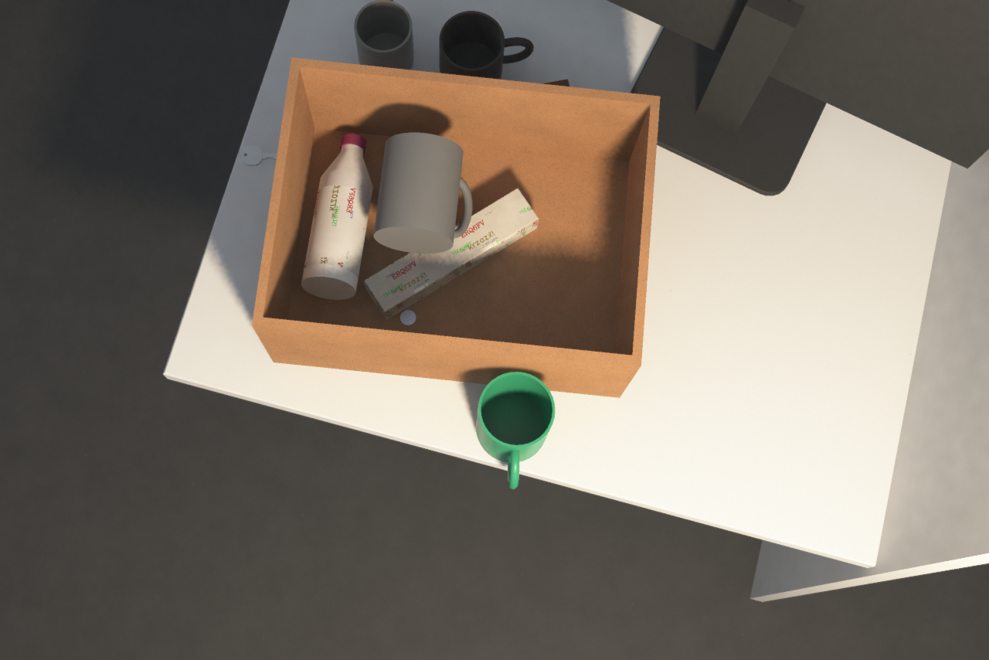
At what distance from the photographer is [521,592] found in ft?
6.635

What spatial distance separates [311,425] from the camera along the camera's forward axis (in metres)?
2.075

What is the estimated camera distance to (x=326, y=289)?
1.453 metres

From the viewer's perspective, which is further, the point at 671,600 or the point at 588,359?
the point at 671,600

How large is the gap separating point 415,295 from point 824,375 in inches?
19.07

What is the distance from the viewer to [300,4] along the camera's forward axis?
159.1 cm

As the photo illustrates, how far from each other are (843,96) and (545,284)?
0.393m

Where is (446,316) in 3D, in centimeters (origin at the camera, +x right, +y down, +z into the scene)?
(-5.6, -1.6, 149.8)

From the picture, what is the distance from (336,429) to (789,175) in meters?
0.875

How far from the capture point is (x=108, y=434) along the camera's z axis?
81.06 inches

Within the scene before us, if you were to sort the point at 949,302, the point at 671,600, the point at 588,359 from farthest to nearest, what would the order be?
the point at 671,600, the point at 949,302, the point at 588,359

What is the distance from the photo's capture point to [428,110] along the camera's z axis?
1.467 meters

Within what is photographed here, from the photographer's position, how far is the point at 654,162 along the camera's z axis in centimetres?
137.5

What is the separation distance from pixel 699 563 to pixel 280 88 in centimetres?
100.6

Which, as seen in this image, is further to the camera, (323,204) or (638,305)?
(323,204)

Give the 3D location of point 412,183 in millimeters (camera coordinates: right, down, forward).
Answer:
(-88, -157, 1385)

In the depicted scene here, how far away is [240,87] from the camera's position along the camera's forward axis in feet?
7.262
